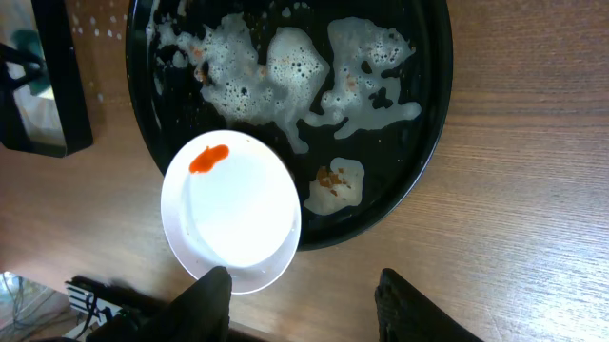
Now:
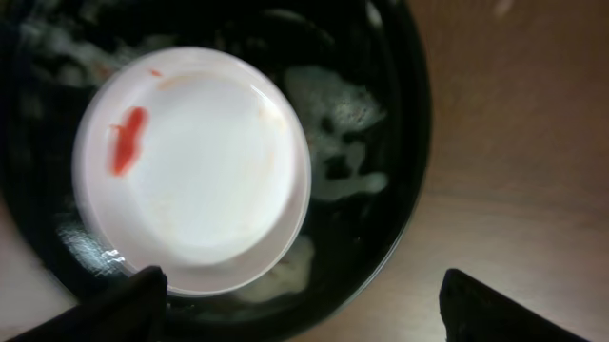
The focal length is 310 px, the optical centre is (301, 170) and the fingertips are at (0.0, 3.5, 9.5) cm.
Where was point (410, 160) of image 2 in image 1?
[438, 87]
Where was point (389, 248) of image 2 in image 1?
[423, 163]
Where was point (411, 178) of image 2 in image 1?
[439, 103]
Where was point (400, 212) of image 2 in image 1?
[430, 134]
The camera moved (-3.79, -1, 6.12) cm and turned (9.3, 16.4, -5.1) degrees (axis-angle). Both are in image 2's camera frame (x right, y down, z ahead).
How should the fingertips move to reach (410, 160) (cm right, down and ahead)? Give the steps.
Same point in image 1: (438, 87)
Lens distortion: small
Corrected for the turn = (438, 87) rotated by (-9.3, -16.4, 5.1) degrees = (343, 151)
Shift in x = 343 - 410 = -67 px
Pixels from centre = 343 - 301 = 42 px
Depth = (focal length * move right - pixels from centre * move ahead) / shift = (310 * (-3.79) - 42 * 6.12) / (-67) = (-1174.9 - 257.04) / (-67) = -1431.94 / (-67) = 21.4 cm
Right of the camera = (x - centre x) * depth / focal length = (410 - 301) * 21.4 / 310 = 7.5 cm
Down from the camera = (y - centre y) * depth / focal length = (160 - 170) * 21.4 / 310 = -0.7 cm
From the fingertips = (right, down, depth) - fingertips = (7.5, -0.7, 21.4) - (0.0, 3.5, 9.5) = (7.5, -4.2, 11.9) cm
Between the fingers? no
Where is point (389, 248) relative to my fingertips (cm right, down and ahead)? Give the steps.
Same point in image 1: (423, 163)
Lens distortion: small
Corrected for the turn = (423, 163) rotated by (-9.3, -16.4, 5.1) degrees = (327, 219)
Shift in x = 327 - 389 = -62 px
Pixels from centre = 327 - 301 = 26 px
Depth = (focal length * move right - pixels from centre * move ahead) / shift = (310 * (-3.79) - 26 * 6.12) / (-62) = (-1174.9 - 159.12) / (-62) = -1334.02 / (-62) = 21.5 cm
Right of the camera = (x - centre x) * depth / focal length = (389 - 301) * 21.5 / 310 = 6.1 cm
Down from the camera = (y - centre y) * depth / focal length = (248 - 170) * 21.5 / 310 = 5.4 cm
From the fingertips = (right, down, depth) - fingertips = (6.1, 5.4, 21.5) - (0.0, 3.5, 9.5) = (6.1, 1.9, 12.0) cm
Between the fingers? no
